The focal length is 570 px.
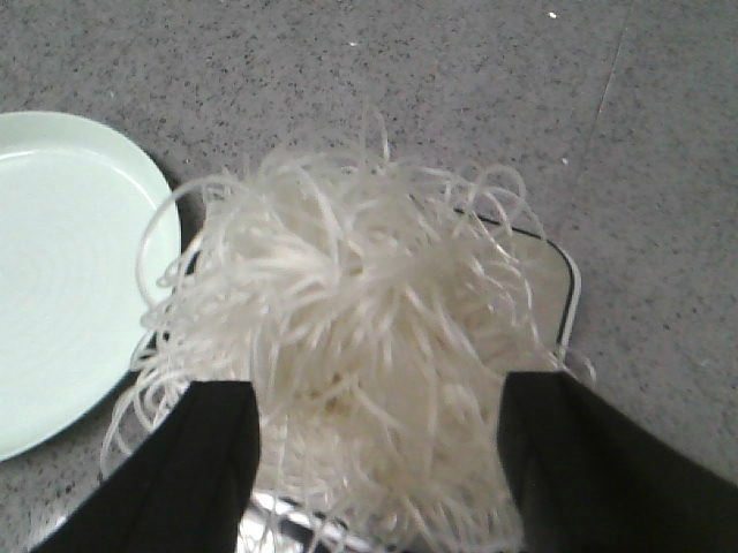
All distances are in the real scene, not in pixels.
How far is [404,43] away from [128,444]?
11.00 inches

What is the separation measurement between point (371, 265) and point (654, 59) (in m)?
0.292

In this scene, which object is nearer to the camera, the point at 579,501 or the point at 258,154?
the point at 579,501

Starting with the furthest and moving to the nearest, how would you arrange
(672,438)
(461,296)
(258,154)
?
1. (258,154)
2. (672,438)
3. (461,296)

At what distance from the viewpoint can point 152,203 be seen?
0.983 ft

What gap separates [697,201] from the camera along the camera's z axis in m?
0.312

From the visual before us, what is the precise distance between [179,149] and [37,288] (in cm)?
10.5

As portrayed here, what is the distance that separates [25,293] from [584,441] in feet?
0.915

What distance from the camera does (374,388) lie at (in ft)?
0.559

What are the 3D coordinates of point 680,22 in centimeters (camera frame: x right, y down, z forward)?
(20.6, -15.7, 37.3)

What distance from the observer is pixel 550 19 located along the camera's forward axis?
37.4 centimetres

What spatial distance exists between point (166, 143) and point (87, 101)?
6.1 cm

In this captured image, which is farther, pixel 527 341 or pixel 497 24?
pixel 497 24

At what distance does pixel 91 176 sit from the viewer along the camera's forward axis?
31.1 centimetres

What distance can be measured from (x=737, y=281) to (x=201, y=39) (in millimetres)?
339

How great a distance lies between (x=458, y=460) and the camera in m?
0.183

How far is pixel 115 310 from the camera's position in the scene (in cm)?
27.6

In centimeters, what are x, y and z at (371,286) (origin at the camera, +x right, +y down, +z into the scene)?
(0.2, 0.7, 16.4)

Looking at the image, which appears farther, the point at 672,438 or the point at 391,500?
the point at 672,438

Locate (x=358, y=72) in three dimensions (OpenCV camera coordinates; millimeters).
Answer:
(-5, -119, 354)

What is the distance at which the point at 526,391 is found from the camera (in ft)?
0.339

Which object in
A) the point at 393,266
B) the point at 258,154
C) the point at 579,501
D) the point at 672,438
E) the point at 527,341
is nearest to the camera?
the point at 579,501

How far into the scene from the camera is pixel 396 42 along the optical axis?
36.6cm
